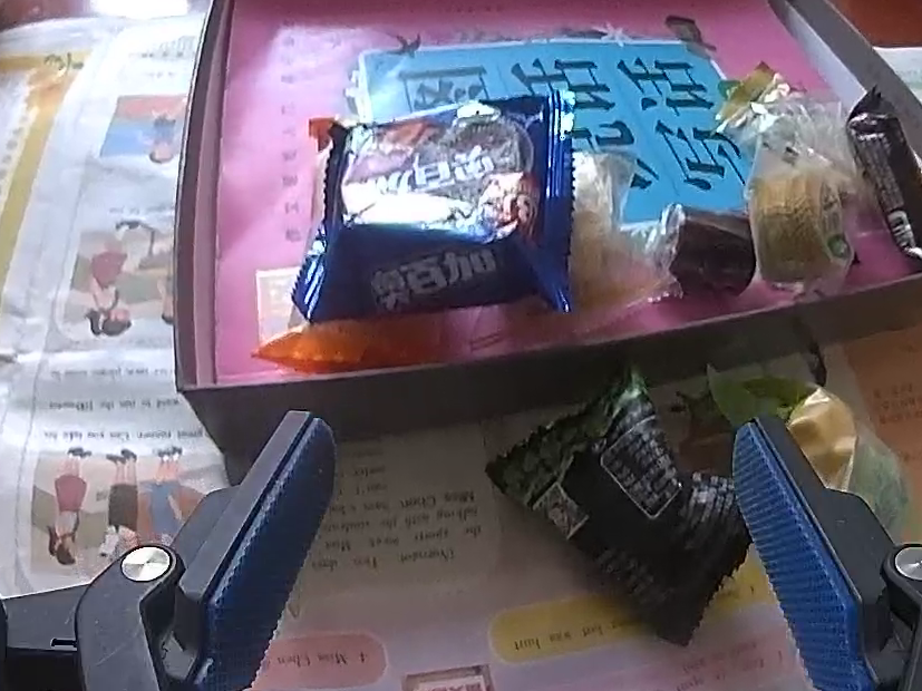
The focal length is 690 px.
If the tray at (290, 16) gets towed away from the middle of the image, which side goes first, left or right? Left.
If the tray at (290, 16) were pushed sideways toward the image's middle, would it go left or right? Right.
